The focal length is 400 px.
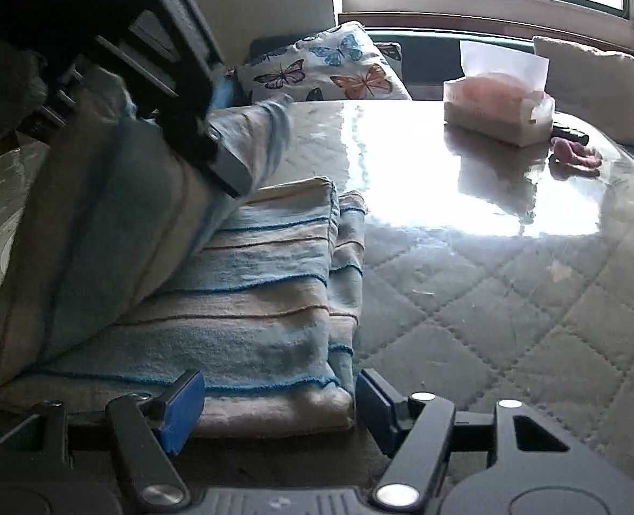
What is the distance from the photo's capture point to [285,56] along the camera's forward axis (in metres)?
1.561

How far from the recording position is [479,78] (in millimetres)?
434

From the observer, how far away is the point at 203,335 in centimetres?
18.7

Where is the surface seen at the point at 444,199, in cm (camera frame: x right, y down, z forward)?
(10.4, -4.8, 31.4)

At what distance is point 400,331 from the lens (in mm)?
200

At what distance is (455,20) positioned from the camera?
188.2 centimetres

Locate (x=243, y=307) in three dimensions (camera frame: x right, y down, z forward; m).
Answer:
(-0.037, 0.025, 0.199)

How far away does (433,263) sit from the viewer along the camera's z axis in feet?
0.803

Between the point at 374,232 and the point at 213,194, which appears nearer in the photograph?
the point at 213,194

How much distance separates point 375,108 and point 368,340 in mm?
449

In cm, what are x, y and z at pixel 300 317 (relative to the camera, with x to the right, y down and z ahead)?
(-0.8, 2.8, 18.8)

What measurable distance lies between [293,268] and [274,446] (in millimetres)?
98

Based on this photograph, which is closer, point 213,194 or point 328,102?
point 213,194

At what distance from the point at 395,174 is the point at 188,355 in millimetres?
255

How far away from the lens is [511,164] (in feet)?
1.220

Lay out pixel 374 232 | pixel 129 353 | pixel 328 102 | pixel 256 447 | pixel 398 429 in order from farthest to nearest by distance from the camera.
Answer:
pixel 328 102
pixel 374 232
pixel 129 353
pixel 256 447
pixel 398 429

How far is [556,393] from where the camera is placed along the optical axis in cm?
15.6

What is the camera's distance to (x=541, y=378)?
165 mm

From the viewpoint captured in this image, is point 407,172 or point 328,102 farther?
point 328,102

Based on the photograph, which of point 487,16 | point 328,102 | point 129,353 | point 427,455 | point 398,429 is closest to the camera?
point 427,455

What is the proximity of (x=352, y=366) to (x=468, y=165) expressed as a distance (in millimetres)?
275

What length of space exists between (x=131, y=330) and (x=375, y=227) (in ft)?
0.578

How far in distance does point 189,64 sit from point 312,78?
1.516 m
